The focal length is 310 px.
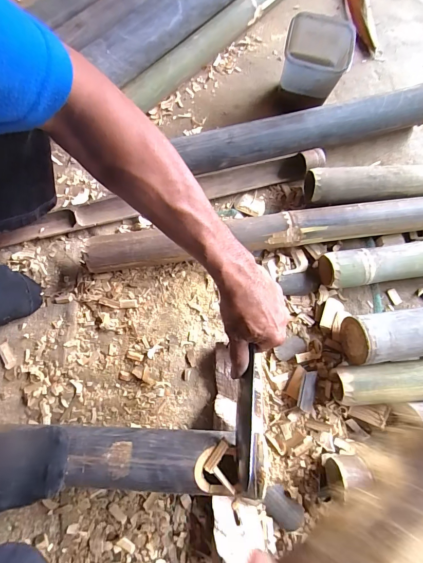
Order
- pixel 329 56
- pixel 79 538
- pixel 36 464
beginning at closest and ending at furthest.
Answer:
pixel 36 464, pixel 79 538, pixel 329 56

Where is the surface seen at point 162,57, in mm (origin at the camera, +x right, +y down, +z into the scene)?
(-91, -413, 557)

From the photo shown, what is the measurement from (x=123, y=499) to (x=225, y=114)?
69.1 cm

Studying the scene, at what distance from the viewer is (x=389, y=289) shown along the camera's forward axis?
551 millimetres

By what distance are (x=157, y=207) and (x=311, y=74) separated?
1.334ft

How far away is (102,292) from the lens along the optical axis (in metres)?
0.536

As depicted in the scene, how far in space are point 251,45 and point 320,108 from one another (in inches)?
8.74

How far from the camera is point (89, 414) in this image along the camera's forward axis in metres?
0.496

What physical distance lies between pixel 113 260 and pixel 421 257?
49.0 cm

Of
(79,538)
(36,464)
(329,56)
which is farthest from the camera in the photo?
(329,56)

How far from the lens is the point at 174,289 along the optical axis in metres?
0.549

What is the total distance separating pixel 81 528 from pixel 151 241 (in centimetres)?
43.6

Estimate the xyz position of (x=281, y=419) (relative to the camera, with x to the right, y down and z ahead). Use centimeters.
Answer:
(10.9, 21.4, 49.8)

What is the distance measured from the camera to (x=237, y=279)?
34.4 centimetres

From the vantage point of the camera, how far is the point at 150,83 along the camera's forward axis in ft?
1.890

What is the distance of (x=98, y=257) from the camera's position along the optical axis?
0.492m

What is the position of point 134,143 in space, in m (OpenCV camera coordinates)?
(-0.068, -0.124, 0.272)

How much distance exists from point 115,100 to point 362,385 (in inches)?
18.64

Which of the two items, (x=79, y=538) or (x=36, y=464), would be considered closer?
(x=36, y=464)

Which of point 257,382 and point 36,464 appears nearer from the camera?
point 36,464

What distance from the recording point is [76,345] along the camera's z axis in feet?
1.713

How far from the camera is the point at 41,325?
53.0 centimetres
